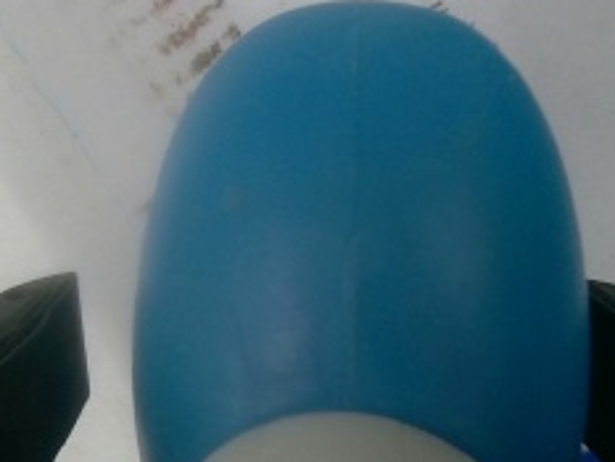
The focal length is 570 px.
Prompt: what is distance of the bottle at (362, 233) to the camera
Response: 6.9 centimetres

Prompt: Quick one: depth of the surface at (537, 80)?
Response: 20.4 centimetres

Prompt: Answer this for the image: the surface at (236, 172) closer to the camera than the surface at (120, 307)?
Response: Yes

